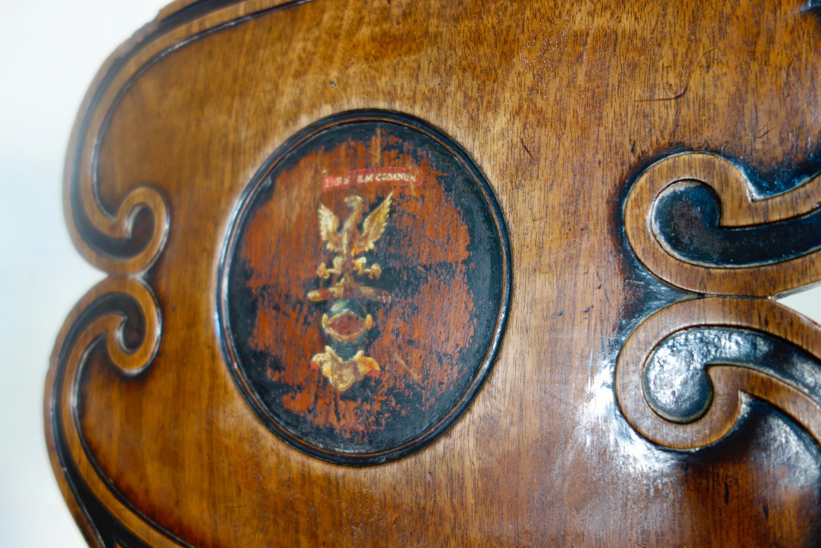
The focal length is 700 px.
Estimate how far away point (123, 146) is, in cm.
27.6
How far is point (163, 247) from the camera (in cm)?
25.8
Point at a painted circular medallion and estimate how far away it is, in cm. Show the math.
Location: (363, 286)
Endpoints: (341, 461), (387, 113)
Size in pixels = sqrt((387 - 341)^2 + (461 - 113)^2) = 351 px
True size ≈ 11.2 cm
Depth = focal length * true size / size in pixels = 700 * 11.2 / 351 = 22.3 cm
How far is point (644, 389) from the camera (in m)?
0.186
